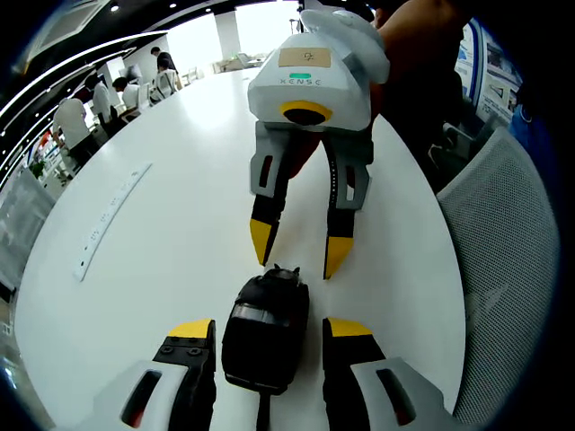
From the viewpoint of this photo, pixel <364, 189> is 5.4 in away.
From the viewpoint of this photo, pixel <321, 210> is 8.9 in away.
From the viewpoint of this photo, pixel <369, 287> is 6.6 in away.
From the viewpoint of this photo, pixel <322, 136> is 5.6 in away.
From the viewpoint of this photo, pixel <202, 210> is 9.5 in away.
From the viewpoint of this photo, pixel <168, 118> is 21.3 in away.
